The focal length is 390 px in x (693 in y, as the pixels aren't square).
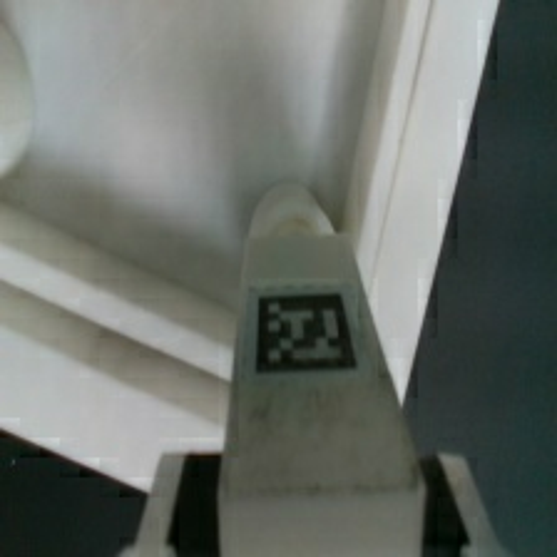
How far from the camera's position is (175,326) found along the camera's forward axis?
13.4 centimetres

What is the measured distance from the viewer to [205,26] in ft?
0.476

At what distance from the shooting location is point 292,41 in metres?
0.149

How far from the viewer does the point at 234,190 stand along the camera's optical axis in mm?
154

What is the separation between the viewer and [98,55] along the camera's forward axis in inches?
5.63

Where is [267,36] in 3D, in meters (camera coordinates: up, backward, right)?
(0.050, -0.148, -0.006)

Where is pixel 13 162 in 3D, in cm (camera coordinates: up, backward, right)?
(2.2, -13.8, -9.5)

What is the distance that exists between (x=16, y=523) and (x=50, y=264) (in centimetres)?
8.1

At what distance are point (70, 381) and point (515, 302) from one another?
181 mm

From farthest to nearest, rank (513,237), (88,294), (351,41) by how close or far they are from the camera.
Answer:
(513,237) → (351,41) → (88,294)

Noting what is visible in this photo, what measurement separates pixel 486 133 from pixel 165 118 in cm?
13.0

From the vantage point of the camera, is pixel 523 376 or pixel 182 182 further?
pixel 523 376

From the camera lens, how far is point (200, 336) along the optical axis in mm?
135

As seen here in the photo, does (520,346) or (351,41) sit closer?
(351,41)

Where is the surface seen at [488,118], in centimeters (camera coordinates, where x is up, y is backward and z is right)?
(3.6, -16.3, 8.5)

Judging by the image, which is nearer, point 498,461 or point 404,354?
point 404,354

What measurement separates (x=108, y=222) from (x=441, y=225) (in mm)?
123

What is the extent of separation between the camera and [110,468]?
138 mm

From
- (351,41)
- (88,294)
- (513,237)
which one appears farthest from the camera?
(513,237)

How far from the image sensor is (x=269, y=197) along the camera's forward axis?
0.479ft

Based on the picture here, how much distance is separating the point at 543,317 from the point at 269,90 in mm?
136

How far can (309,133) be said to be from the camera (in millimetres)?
154

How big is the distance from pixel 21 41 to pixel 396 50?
0.431 ft
